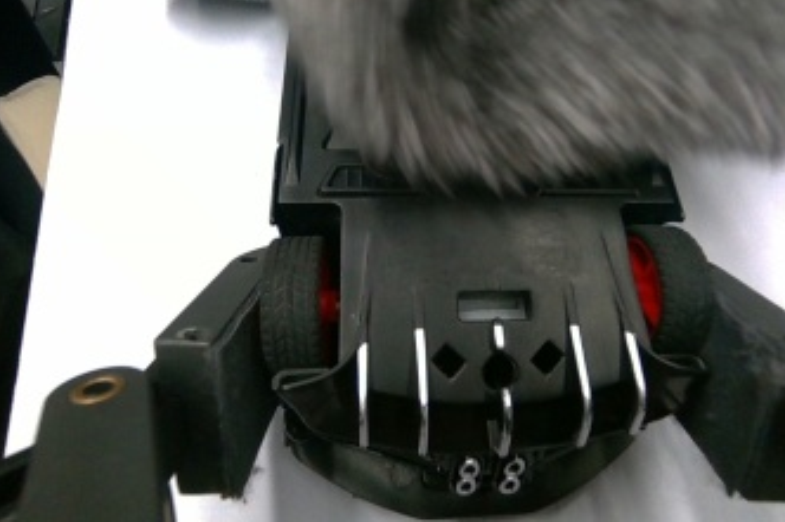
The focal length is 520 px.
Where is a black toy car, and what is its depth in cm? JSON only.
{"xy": [483, 327], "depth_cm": 6.6}
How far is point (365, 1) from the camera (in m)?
0.074
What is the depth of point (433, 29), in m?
0.077
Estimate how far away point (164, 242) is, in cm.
11.9
